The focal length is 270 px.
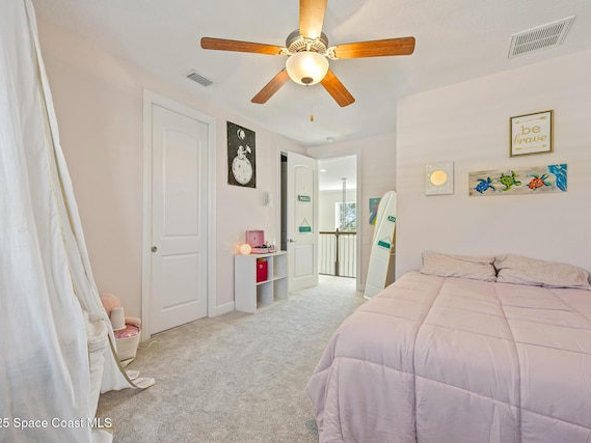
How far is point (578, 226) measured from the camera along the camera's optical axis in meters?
2.19

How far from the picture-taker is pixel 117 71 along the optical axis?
239 centimetres

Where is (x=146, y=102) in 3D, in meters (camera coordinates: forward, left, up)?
(2.59, 1.41, 1.14)

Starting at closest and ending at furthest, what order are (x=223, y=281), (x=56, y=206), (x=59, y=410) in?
(x=59, y=410)
(x=56, y=206)
(x=223, y=281)

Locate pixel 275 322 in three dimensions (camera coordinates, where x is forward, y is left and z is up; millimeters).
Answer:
(3044, 219, -1143)

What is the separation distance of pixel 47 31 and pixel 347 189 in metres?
8.43

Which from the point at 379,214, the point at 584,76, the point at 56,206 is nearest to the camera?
the point at 56,206

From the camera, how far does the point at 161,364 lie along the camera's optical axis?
2.12 metres

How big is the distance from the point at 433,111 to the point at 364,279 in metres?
2.68

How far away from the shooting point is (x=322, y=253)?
21.6ft

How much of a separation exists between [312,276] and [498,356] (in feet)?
12.7

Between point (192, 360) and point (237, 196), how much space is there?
201cm

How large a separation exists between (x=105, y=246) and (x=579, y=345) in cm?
300

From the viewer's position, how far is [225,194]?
11.2 ft

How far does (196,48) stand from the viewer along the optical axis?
87.0 inches

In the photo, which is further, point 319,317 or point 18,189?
point 319,317

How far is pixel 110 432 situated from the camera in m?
1.39

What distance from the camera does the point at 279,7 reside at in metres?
1.73

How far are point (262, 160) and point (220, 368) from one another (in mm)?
2795

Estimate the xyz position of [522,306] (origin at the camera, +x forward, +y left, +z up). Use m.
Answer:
(1.54, -1.35, -0.50)

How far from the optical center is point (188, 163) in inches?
118

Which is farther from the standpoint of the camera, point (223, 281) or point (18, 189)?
point (223, 281)

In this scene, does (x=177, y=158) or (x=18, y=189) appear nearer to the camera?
(x=18, y=189)
